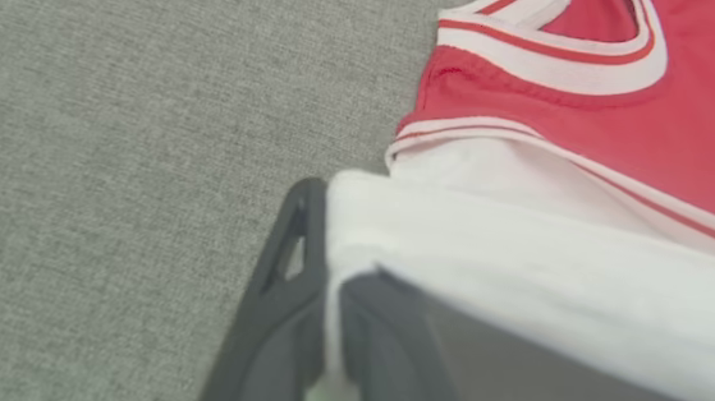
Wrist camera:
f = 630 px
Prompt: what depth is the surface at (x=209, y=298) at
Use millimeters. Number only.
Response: 163

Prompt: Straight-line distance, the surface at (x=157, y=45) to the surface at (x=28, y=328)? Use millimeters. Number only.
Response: 94

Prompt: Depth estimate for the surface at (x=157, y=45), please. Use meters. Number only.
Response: 0.196

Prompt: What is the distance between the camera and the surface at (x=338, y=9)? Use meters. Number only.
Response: 0.227

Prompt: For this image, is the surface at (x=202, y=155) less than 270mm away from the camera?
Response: Yes

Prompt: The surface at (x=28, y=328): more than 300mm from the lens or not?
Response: No

